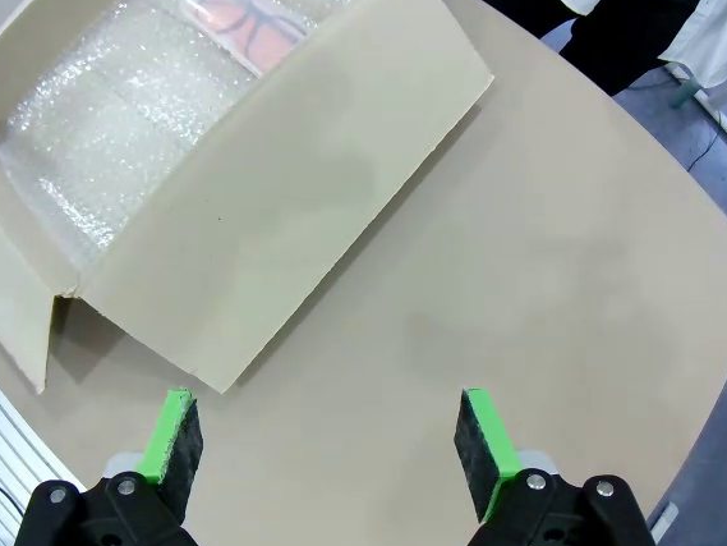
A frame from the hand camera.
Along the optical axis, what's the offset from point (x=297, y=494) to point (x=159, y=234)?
-0.062m
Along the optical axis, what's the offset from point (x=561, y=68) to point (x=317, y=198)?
-0.084m
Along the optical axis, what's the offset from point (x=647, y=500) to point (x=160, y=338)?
-0.051m
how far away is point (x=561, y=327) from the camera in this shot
0.356m
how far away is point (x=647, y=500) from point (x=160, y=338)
0.436m
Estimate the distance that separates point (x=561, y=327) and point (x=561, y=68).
0.251m
